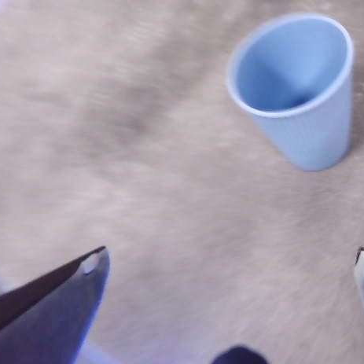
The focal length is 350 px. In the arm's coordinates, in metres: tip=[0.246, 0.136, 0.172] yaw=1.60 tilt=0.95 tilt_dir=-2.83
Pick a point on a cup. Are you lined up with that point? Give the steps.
Cup: pixel (295, 87)
Where the gripper would land if it went straight down: (308, 323)
Gap right in the image ~ 0.017 m, ignoring height (the point only appears left of the landing spot because of the viewpoint)
Gap up in the image ~ 0.178 m
Image right, in the arm's axes = (cos(yaw), sin(yaw)) = (cos(1.60), sin(1.60)) = (-0.029, 1.000)
Image up, in the arm's axes = (-sin(yaw), cos(yaw)) = (-1.000, -0.029)
Move = gap right * image right + gap up * image up = 0.017 * (-0.029, 1.000) + 0.178 * (-1.000, -0.029) = (-0.178, 0.012) m
Goal = tip + move = (0.246, 0.136) + (-0.178, 0.012) = (0.068, 0.148) m
Distance to move = sqrt((-0.178)**2 + 0.012**2) = 0.178 m
Lined up (within 0.02 m)? 0.178 >= 0.02, so no
